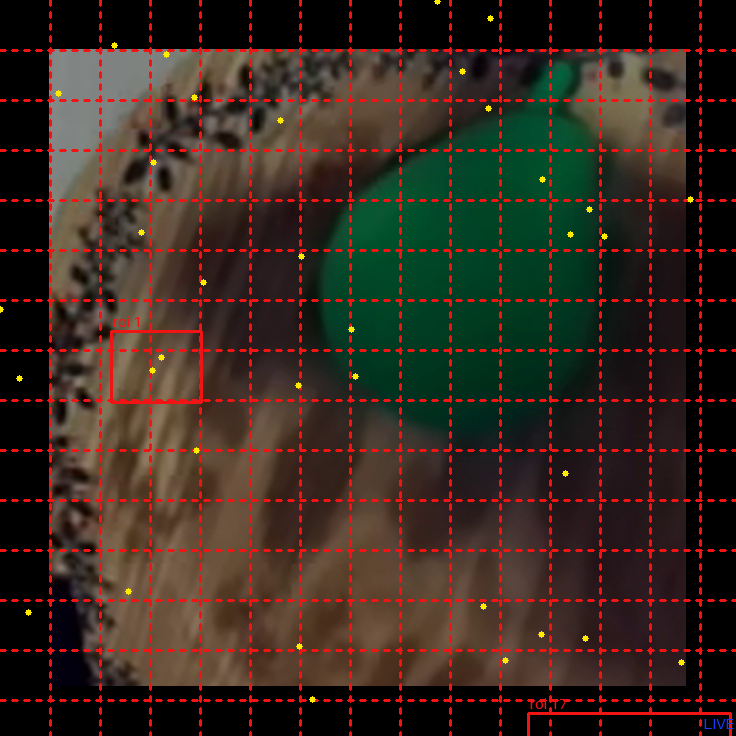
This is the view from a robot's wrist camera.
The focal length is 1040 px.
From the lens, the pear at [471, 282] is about 233 mm away.
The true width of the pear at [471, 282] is 68 mm.
